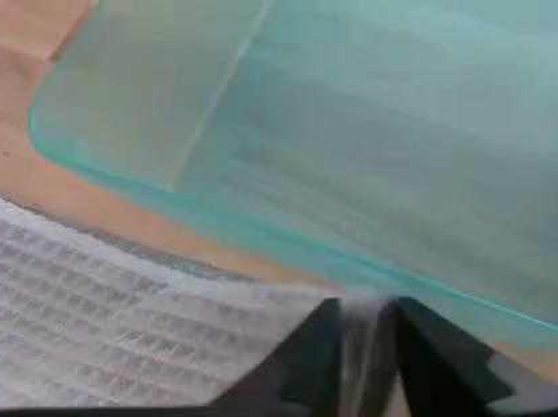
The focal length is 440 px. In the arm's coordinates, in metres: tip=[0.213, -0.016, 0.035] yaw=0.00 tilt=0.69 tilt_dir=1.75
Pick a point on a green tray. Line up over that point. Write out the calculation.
Green tray: pixel (432, 147)
Where the gripper would land: (379, 336)
Error right in the image ~ 0.024 m
Error up in the image ~ 0.077 m
Image right, in the arm's axes = (cos(yaw), sin(yaw)) = (cos(0.00), sin(0.00)) = (1.000, 0.000)
Image up, in the arm's axes = (-sin(yaw), cos(yaw)) = (0.000, 1.000)
Move = error right * image right + error up * image up = 0.024 * (1.000, 0.000) + 0.077 * (0.000, 1.000) = (0.024, 0.077) m
New position = tip + move = (0.213, -0.016) + (0.024, 0.077) = (0.237, 0.061) m
Length of the move = sqrt(0.024**2 + 0.077**2) = 0.081 m
Lined up already (within 0.02 m)? 0.081 >= 0.02, so no
